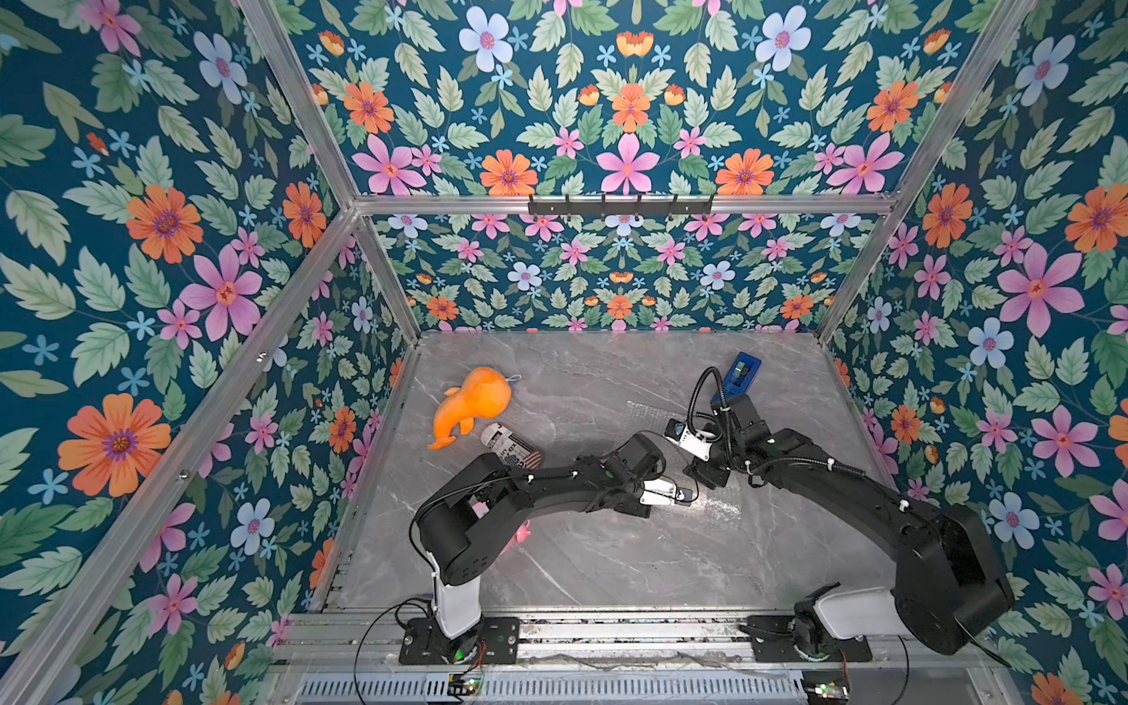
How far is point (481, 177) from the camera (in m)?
0.92
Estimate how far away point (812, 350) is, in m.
1.20
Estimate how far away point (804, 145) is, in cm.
86.5
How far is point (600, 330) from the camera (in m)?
1.26
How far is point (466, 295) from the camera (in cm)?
116.2
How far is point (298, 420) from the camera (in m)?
0.82
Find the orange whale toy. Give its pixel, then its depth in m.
(486, 393), 1.005 m
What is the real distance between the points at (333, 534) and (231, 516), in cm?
27.4
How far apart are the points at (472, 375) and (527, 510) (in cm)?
60.7
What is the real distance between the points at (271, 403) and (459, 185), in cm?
55.9
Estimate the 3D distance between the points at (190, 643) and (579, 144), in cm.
102.6
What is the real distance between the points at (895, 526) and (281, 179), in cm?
105.1
